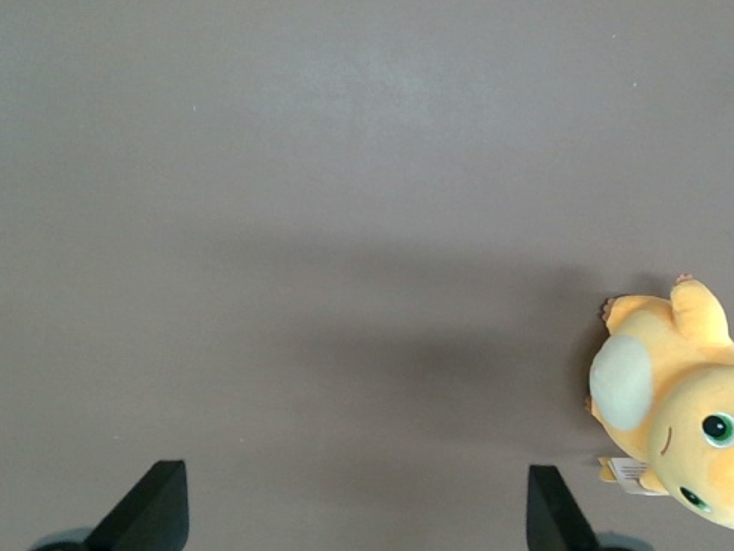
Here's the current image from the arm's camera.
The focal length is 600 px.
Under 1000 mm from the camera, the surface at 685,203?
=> Yes.
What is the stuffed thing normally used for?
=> Playing and cuddling
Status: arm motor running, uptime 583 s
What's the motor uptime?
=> 583 s
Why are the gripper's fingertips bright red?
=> They aren't red; the gripper's fingertips are black.
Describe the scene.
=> A yellow-orange plush toy with green eyes lies on a plain grey surface at the right side of the view. Two dark gripper fingers poke in from the bottom edge. Soft shadows stretch across the otherwise empty surface.
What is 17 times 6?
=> 17 times 6 is 102.
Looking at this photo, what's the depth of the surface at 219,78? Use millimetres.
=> ~545 mm.
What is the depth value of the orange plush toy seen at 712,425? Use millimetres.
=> ~443 mm.
